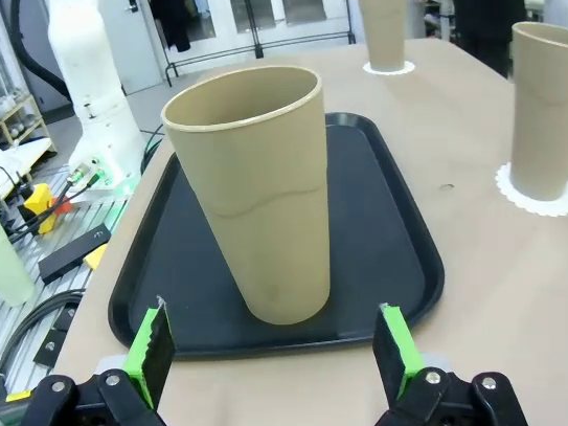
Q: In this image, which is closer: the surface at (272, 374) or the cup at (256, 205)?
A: the cup at (256, 205)
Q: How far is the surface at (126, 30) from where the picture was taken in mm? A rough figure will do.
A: approx. 3548 mm
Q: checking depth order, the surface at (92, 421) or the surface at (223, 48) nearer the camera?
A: the surface at (92, 421)
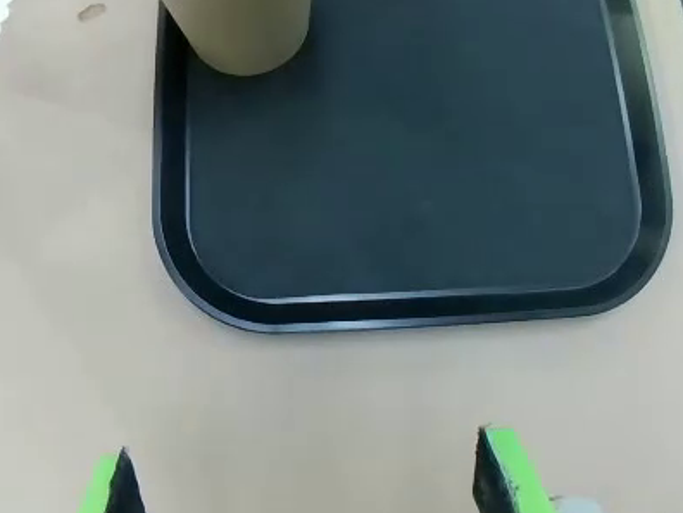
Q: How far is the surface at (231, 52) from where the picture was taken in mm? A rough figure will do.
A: approx. 278 mm
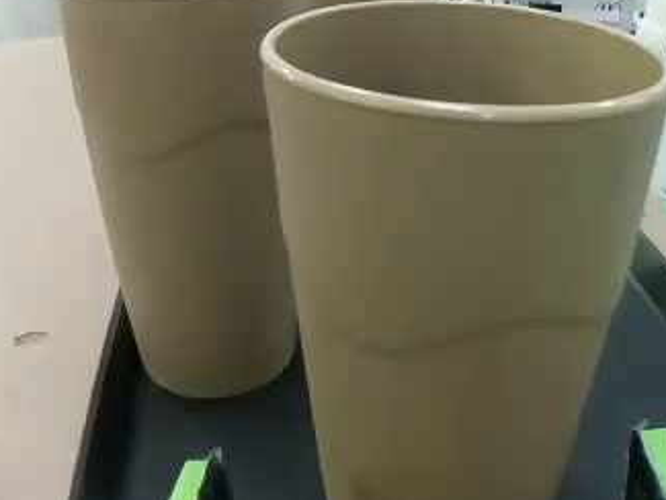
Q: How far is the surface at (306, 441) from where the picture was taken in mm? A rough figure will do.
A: approx. 268 mm
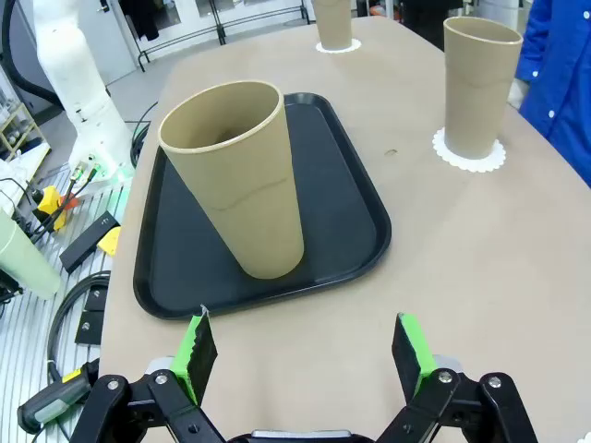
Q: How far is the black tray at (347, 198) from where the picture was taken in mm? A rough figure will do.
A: approx. 353 mm
